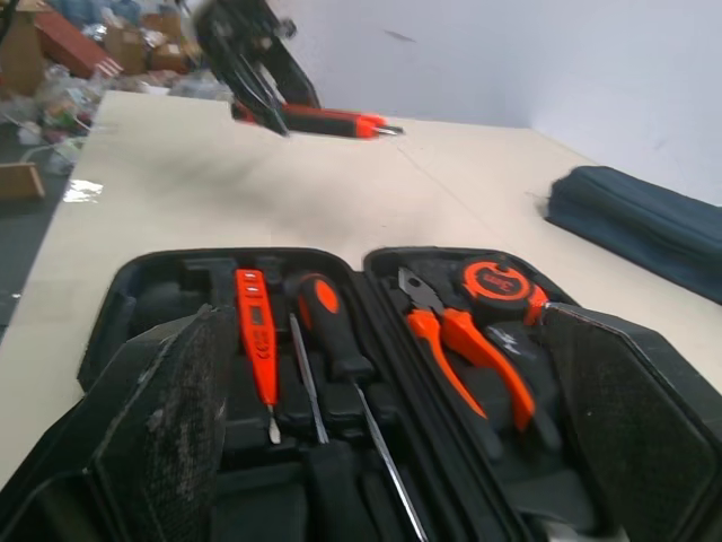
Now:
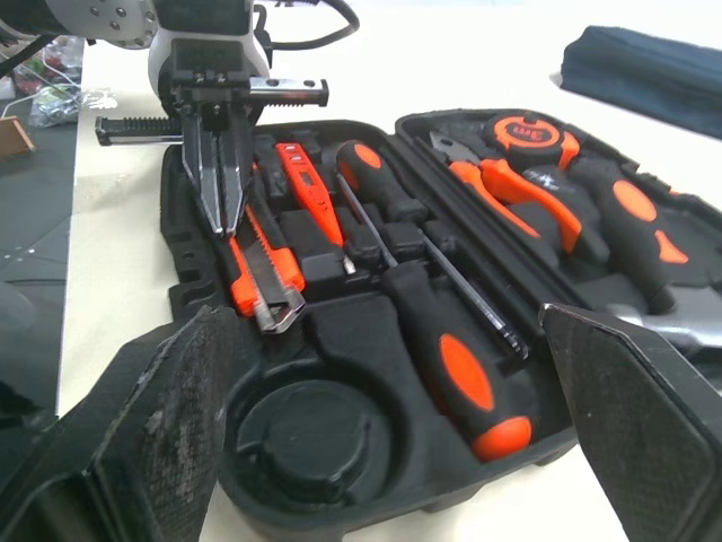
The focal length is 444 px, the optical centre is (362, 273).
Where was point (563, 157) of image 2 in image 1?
[529, 315]
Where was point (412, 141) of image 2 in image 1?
[376, 282]
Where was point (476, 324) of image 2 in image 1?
[399, 526]
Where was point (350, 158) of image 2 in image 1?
[308, 296]
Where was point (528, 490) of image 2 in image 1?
out of view
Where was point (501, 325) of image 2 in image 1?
[422, 536]
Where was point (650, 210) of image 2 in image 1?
hidden
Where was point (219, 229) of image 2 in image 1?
hidden
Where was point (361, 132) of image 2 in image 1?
[327, 265]
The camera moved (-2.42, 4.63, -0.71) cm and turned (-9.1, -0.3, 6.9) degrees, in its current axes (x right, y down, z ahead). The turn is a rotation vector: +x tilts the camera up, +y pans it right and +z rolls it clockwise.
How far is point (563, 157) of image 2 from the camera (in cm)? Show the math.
Match in image 1: (529, 315)
Lens distortion: small
Corrected for the turn = (529, 315) rotated by (9.1, 0.3, -6.9) degrees = (531, 224)
Shift in y = 224 − 157 = 67 px
Pixels from centre = 224 − 273 = -49 px
Depth = (focal length × move down − pixels from centre × move ahead) ÷ shift = (444 × 4.63 − (-49) × (-0.71)) ÷ 67 = (2055.72 − 34.79) ÷ 67 = 2020.93 ÷ 67 = 30.2 cm
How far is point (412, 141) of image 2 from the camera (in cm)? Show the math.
Match in image 1: (376, 282)
Lens distortion: small
Corrected for the turn = (376, 282) rotated by (9.1, 0.3, -6.9) degrees = (375, 209)
Shift in y = 209 − 141 = 68 px
Pixels from centre = 209 − 273 = -64 px
Depth = (focal length × move down − pixels from centre × move ahead) ÷ shift = (444 × 4.63 − (-64) × (-0.71)) ÷ 68 = (2055.72 − 45.44) ÷ 68 = 2010.28 ÷ 68 = 29.6 cm
